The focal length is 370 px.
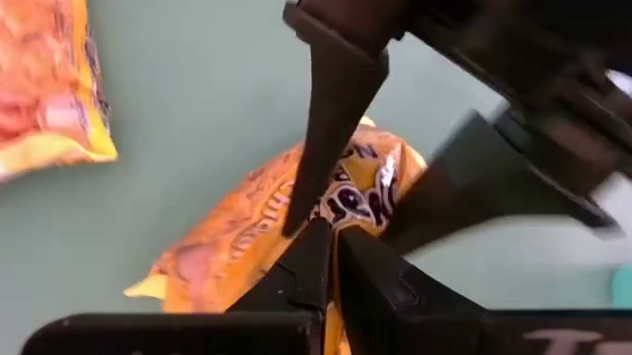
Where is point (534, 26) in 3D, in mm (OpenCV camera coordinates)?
(47, -33, 81)

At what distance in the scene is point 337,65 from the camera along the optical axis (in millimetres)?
95

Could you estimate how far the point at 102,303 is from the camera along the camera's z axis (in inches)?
6.51

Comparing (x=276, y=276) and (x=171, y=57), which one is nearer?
(x=276, y=276)

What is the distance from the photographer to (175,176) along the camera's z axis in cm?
19.0

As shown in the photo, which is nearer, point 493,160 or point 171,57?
point 493,160

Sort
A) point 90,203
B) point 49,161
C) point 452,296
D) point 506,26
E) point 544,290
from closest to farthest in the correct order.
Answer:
point 452,296, point 506,26, point 49,161, point 90,203, point 544,290

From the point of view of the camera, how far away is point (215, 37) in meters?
0.222

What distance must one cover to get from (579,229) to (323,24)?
213 millimetres

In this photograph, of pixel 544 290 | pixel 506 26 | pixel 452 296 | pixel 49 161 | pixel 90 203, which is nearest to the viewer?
pixel 452 296

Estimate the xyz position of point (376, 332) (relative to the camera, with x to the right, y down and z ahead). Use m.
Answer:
(0.011, 0.029, 0.070)

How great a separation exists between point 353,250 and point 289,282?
0.022 meters

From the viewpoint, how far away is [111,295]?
0.167 m

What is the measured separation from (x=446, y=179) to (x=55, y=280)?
175mm

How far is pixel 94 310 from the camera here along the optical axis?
0.164 m

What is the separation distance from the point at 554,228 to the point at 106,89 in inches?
10.56

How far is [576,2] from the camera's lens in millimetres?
76

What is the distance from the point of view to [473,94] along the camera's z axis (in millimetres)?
240

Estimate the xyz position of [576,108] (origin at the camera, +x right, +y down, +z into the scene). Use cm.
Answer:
(6.4, -1.7, 9.2)

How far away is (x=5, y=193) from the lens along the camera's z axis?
6.79 inches

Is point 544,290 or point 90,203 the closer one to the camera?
point 90,203

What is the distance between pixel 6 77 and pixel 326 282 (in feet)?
0.569

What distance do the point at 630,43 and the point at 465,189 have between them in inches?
2.04
